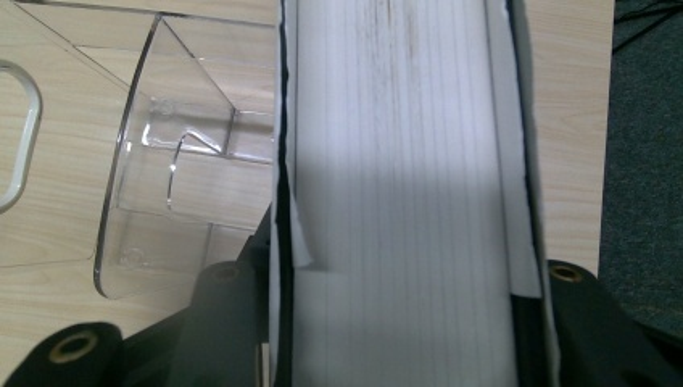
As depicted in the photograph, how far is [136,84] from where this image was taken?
0.518 feet

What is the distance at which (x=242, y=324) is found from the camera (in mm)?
61

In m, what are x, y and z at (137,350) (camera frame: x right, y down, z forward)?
(-0.036, 0.028, 0.062)

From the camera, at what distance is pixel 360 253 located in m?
0.068

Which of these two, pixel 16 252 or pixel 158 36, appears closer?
pixel 158 36

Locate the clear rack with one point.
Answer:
(161, 186)

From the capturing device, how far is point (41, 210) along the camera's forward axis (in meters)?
0.289

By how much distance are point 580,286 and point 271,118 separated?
26.1cm

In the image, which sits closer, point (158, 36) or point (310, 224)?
point (310, 224)

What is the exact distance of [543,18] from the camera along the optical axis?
0.298 metres

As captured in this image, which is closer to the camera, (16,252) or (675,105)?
(16,252)

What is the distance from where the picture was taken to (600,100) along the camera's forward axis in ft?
0.945

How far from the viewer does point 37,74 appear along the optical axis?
30.5 cm

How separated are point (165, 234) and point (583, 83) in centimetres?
36.8

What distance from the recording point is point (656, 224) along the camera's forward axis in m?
0.971

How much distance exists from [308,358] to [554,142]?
0.293 metres

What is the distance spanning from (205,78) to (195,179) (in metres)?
0.090

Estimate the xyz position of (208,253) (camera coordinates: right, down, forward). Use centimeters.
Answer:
(-10.6, 4.9, 28.0)
